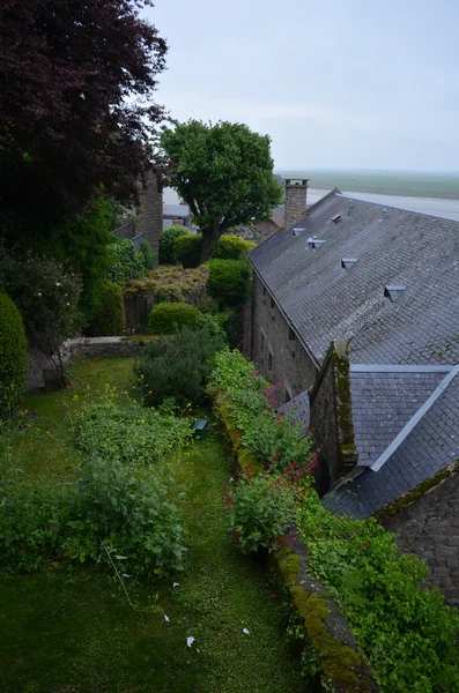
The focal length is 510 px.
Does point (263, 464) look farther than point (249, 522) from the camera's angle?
Yes

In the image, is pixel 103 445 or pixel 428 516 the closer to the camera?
pixel 428 516

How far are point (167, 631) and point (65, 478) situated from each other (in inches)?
132

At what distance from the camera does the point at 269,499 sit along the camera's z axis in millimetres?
6277

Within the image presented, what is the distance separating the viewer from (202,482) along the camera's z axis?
28.0 ft

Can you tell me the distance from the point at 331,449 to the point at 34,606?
4.50 meters

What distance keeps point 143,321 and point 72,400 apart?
1080cm

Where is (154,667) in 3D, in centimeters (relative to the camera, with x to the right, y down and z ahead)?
(-70, 300, 481)

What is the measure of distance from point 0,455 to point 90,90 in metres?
6.61

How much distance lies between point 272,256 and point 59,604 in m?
18.7

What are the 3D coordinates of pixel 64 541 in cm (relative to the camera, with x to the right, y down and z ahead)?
(-197, 232, 613)

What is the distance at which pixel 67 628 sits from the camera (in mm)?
5137

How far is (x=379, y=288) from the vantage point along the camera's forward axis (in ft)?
40.6

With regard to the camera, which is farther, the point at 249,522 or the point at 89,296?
the point at 89,296

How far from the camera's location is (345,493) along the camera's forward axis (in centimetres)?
743

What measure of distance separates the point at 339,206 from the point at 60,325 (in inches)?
577

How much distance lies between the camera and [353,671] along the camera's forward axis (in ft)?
14.3

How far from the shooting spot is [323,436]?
328 inches

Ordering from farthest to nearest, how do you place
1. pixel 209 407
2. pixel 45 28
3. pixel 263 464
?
1. pixel 209 407
2. pixel 45 28
3. pixel 263 464

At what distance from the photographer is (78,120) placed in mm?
9727

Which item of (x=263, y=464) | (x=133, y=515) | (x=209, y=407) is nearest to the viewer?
(x=133, y=515)

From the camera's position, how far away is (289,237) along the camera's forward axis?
23672 millimetres

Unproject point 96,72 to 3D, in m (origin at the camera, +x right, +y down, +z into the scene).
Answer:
(-2.45, -5.07, 9.49)
